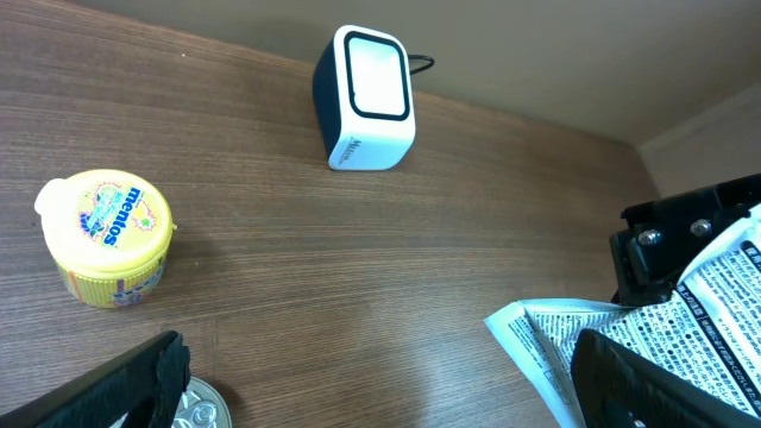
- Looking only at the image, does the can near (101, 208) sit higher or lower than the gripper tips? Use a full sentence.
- The can near (101, 208) is higher in the image.
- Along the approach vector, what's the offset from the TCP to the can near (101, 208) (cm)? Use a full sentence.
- Looking down the gripper's axis, the fingertips are behind the can near (101, 208) by 9.8 cm.
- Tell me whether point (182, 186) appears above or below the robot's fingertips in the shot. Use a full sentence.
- In the shot, point (182, 186) is above the robot's fingertips.
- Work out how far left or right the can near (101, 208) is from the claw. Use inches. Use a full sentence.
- Laterally, the can near (101, 208) lies away from the gripper tips by 5.4 in to the left.
